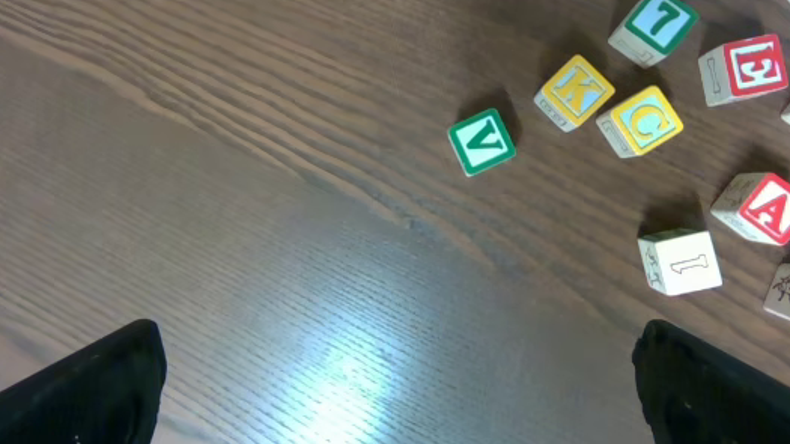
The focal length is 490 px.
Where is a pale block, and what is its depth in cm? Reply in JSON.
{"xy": [680, 261], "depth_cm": 26.4}
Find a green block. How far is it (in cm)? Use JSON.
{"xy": [479, 137], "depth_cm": 28.0}
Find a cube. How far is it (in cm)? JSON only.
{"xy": [656, 24], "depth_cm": 26.9}
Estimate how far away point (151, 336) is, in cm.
9.2
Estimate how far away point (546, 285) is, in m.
0.302
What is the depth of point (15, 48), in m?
0.353
